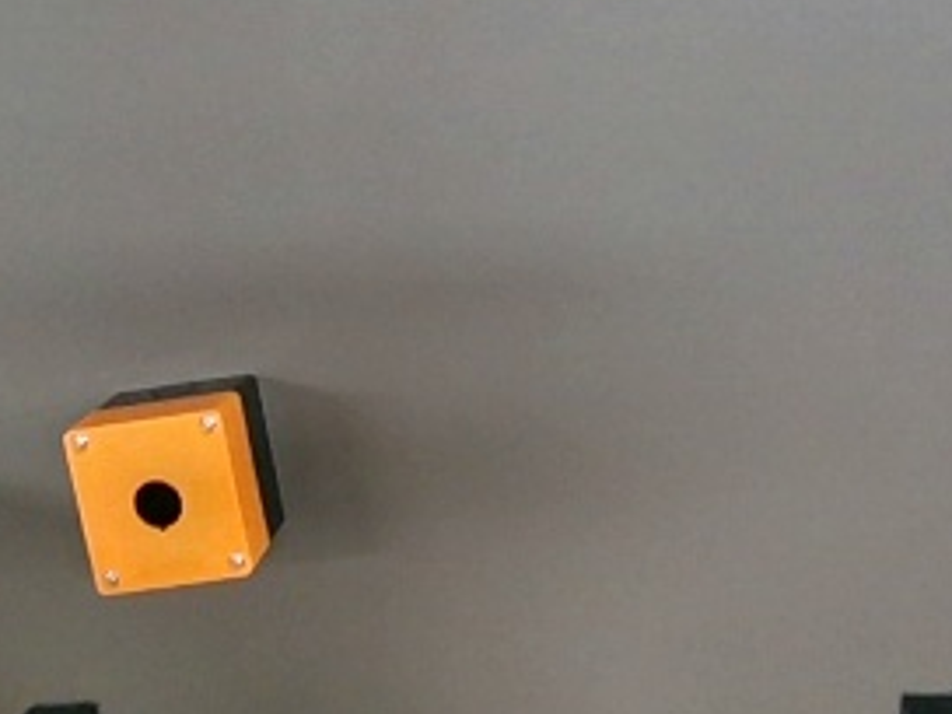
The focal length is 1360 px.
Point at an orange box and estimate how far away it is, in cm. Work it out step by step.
Location: (176, 488)
Opposite edges: (156, 390), (194, 583)
Span in pixels = sqrt((194 - 156)^2 + (583 - 390)^2) = 197 px
Real span ≈ 8.8 cm
Depth = focal length * real span / span in pixels = 1360 * 8.8 / 197 = 60.8 cm
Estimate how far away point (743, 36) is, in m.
0.626
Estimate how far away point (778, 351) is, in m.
0.649
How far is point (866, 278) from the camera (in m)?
0.642
